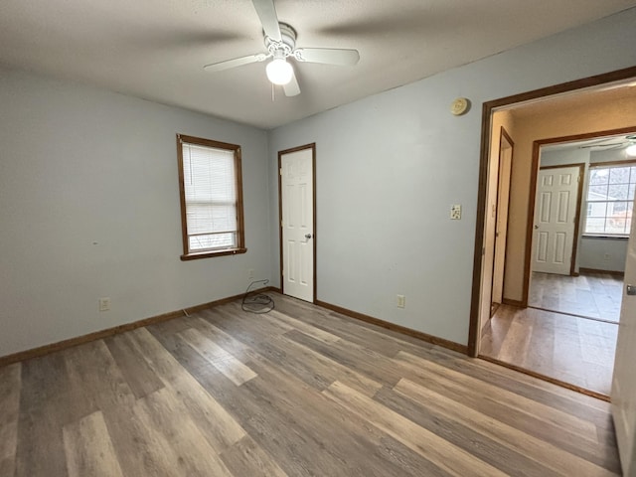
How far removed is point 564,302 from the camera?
3463 millimetres

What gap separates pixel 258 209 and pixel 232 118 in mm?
1248

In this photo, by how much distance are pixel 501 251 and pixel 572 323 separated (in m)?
1.00

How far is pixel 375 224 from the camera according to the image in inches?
110

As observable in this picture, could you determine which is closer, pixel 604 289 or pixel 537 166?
pixel 537 166

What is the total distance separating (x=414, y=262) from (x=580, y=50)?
1.84 m

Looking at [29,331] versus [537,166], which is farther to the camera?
[537,166]

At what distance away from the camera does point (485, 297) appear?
8.75ft

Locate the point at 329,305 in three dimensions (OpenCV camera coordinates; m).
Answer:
(0.15, 0.86, 3.31)

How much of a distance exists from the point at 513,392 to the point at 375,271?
4.78 feet

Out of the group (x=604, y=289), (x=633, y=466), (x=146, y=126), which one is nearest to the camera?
(x=633, y=466)

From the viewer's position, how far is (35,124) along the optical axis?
2.20m

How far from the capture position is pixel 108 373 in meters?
2.04

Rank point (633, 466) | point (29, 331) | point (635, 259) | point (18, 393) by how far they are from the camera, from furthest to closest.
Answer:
point (29, 331), point (18, 393), point (635, 259), point (633, 466)

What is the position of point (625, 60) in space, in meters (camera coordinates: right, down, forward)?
(1.84, -1.07, 1.55)

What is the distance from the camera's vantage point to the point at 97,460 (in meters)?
1.34

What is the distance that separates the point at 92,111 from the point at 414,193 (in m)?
3.15

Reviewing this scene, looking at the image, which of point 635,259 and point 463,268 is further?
point 463,268

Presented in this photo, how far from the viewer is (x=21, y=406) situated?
1698mm

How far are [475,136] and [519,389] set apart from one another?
192cm

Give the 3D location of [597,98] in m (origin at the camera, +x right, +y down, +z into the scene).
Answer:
(2.89, -1.44, 2.67)

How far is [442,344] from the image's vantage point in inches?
94.3

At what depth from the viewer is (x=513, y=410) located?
1.64 meters
